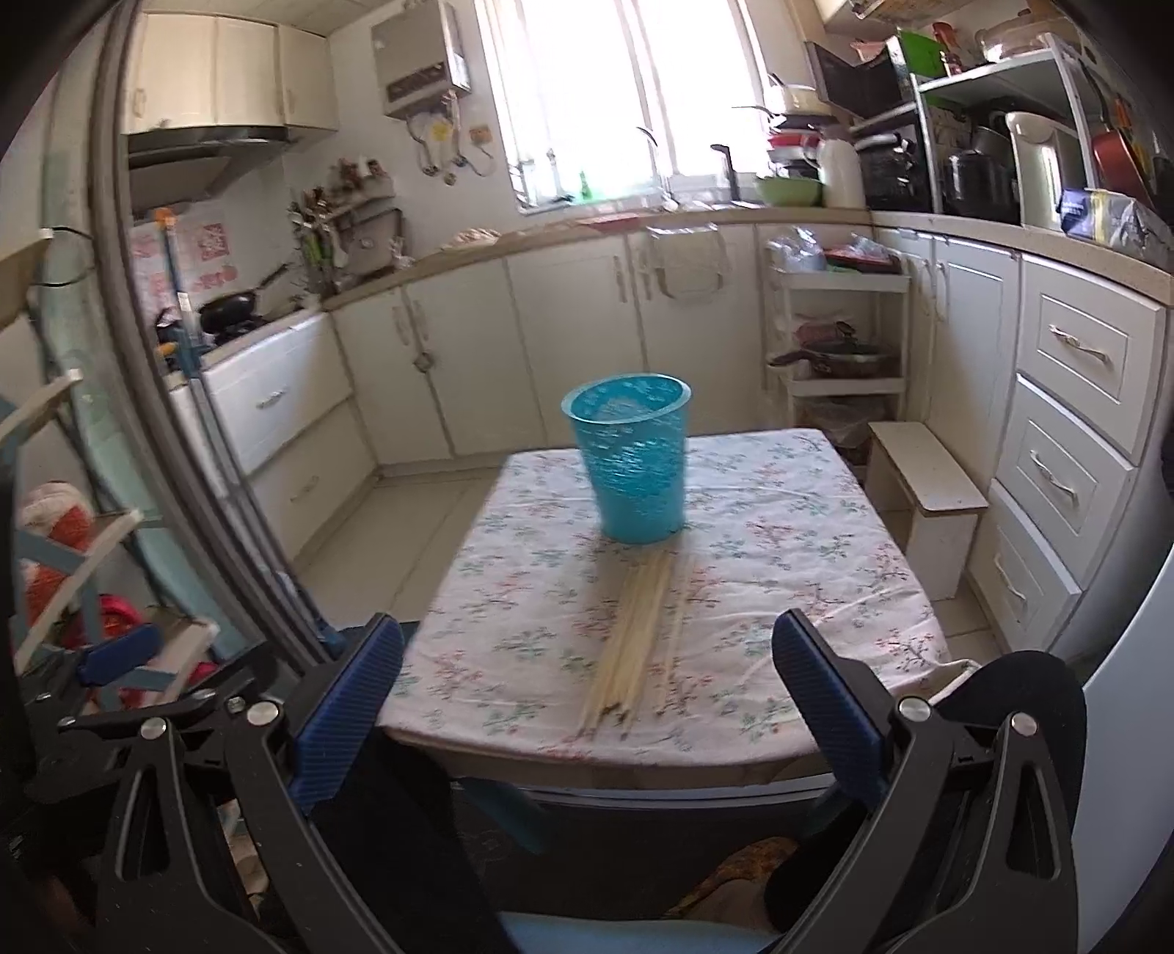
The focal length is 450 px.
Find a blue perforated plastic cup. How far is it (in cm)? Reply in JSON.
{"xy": [621, 402], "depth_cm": 52.9}
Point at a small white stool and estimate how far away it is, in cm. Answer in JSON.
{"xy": [910, 468], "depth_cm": 77.7}
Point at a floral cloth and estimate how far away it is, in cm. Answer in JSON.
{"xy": [780, 531], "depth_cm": 47.3}
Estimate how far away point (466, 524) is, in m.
1.39
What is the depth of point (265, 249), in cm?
152.2
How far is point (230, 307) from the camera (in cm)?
114.4
